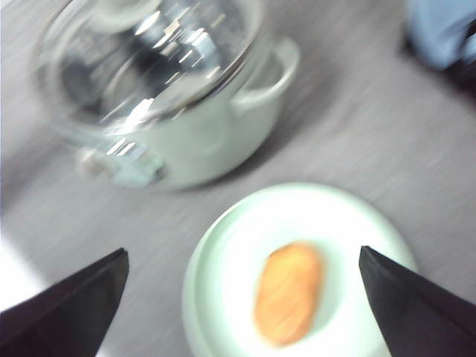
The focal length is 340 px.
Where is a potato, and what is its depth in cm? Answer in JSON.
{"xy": [291, 280], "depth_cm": 27.7}
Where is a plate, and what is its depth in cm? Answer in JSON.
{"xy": [323, 216], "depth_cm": 34.1}
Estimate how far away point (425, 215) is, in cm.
33.1
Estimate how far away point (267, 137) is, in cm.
40.9
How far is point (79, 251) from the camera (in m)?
0.392
